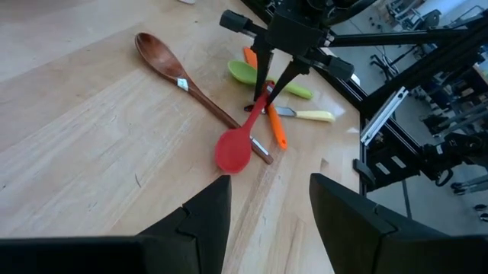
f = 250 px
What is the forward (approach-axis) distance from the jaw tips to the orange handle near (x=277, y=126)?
The along-axis distance from the fingertips to the orange handle near (x=277, y=126) works out to 247 mm.
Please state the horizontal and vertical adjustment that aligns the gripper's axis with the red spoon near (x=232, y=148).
In the tool frame, pointing the fingers straight at the red spoon near (x=232, y=148) calls for a shift of 25 mm to the left and 48 mm down.
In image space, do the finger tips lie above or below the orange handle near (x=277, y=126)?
The finger tips appear below the orange handle near (x=277, y=126) in the image.
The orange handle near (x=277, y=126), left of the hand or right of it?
In the photo, the orange handle near (x=277, y=126) is found to the right of the gripper.
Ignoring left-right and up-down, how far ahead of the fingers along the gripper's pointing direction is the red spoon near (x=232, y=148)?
The gripper's remaining advance to be level with the red spoon near (x=232, y=148) is 161 mm.
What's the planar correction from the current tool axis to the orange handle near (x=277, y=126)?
To center the orange handle near (x=277, y=126) on the tool axis, the gripper moves 34 mm to the right and 50 mm down.
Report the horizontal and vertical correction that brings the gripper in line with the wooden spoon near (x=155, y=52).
The gripper is lined up with the wooden spoon near (x=155, y=52) once it moves 120 mm to the left and 54 mm up.
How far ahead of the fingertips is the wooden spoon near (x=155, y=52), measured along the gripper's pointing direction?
The fingertips would come level with the wooden spoon near (x=155, y=52) after a forward move of 216 mm.
